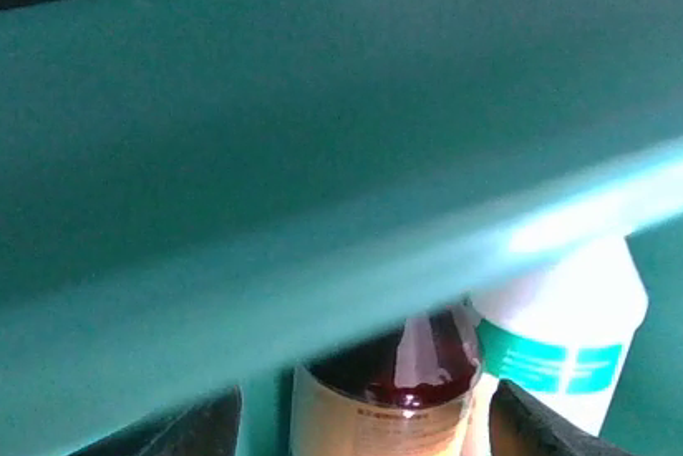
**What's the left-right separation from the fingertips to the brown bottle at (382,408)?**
About 0.5 cm to the right, I think.

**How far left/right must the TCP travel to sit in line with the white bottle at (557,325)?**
That's 4.7 cm to the right.

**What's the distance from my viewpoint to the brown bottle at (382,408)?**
Depth: 14.0 cm.

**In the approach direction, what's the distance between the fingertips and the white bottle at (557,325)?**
Looks like 1.6 cm.

